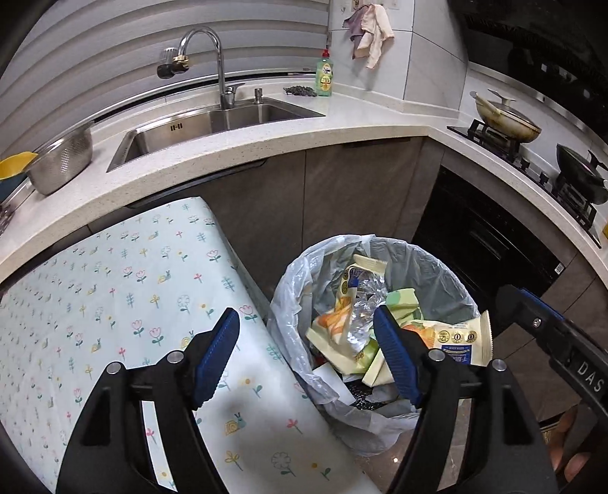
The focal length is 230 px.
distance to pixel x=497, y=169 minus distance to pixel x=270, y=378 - 31.6 cm
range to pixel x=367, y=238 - 30.6 cm
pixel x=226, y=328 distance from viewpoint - 9.4 cm
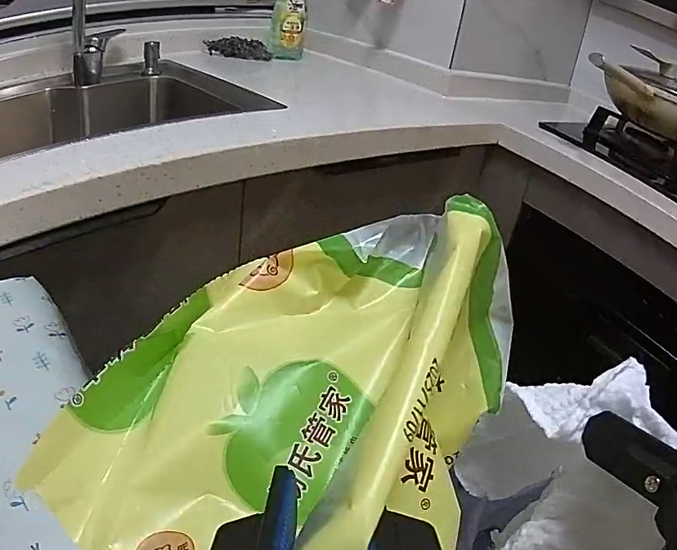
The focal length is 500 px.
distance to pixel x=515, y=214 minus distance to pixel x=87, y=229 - 44.1 cm
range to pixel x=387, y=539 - 8.4 cm
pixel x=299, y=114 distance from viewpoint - 64.4 cm
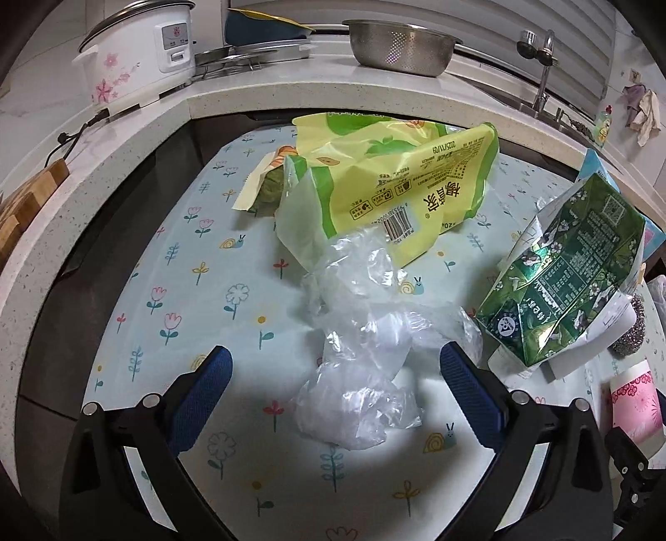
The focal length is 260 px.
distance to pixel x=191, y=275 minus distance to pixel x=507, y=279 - 5.4 cm
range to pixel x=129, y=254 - 23.2 cm
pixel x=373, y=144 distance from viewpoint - 16.5 cm
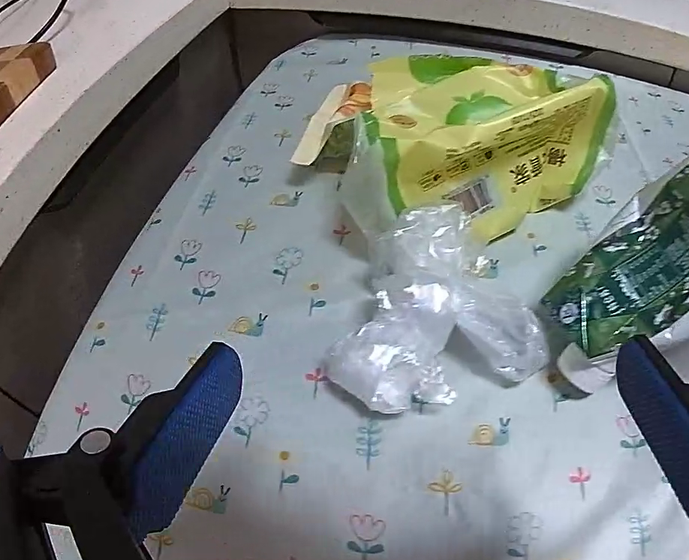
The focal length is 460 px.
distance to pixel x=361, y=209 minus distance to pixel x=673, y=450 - 17.1 cm
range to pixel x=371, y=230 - 25.0 cm
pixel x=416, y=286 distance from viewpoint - 19.9 cm
